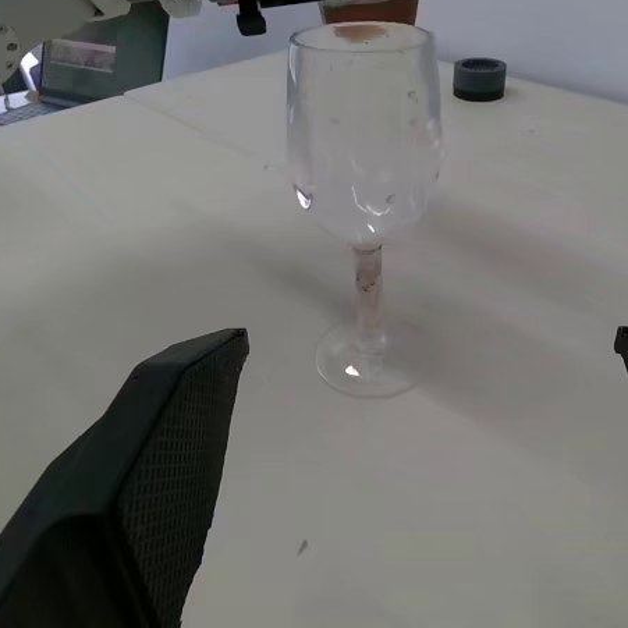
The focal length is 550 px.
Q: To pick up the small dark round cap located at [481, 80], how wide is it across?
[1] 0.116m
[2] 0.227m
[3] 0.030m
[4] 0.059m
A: 4
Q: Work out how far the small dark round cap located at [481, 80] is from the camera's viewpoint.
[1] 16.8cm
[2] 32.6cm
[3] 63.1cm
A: 3
